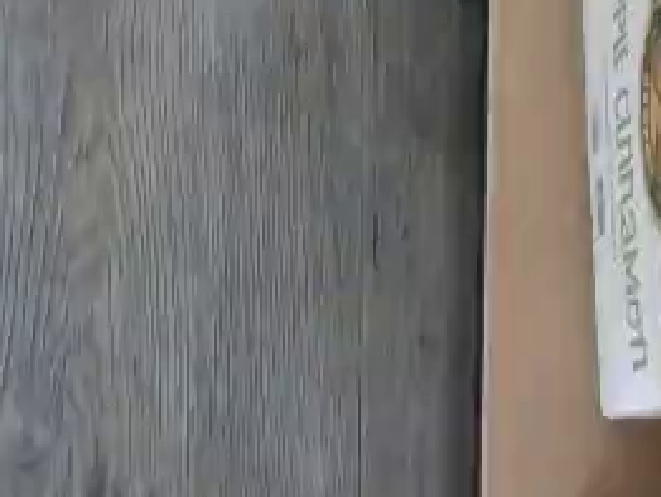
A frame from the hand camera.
What depth would a depth sensor at the camera report for the point at x=104, y=205 (m)? approximately 0.482m
Determine the distance from the point at x=306, y=384 to the point at x=425, y=483. Give it in m. approximately 0.048m
Estimate how far from the lens the point at x=140, y=157 is. Give it in m. approximately 0.484m
From where this photo was taken, how far away is the point at x=425, y=483 (m)? approximately 0.471m
From this vantage point, how far off is the point at x=114, y=102 (m)? approximately 0.486m
Where along the depth axis is the point at x=306, y=384, counting from the camera (m)? approximately 0.474m
